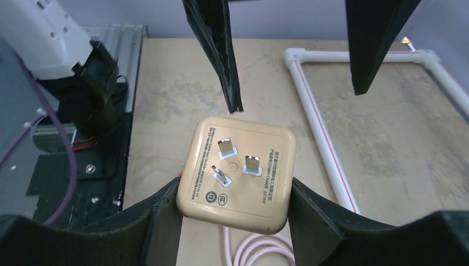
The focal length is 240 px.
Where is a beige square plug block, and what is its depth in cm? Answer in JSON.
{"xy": [235, 188], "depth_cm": 11.8}
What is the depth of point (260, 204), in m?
0.12
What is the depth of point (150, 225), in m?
0.08
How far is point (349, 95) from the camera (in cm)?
53.1
